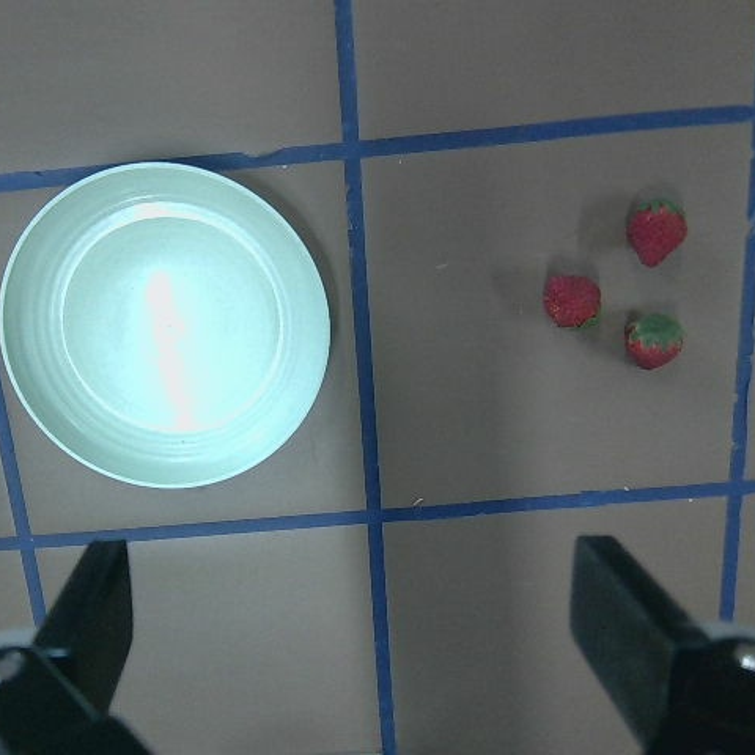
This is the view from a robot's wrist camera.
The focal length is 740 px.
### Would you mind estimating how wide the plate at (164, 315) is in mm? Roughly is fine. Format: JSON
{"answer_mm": 196}

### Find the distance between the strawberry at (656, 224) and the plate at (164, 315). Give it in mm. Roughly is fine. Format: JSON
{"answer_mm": 291}

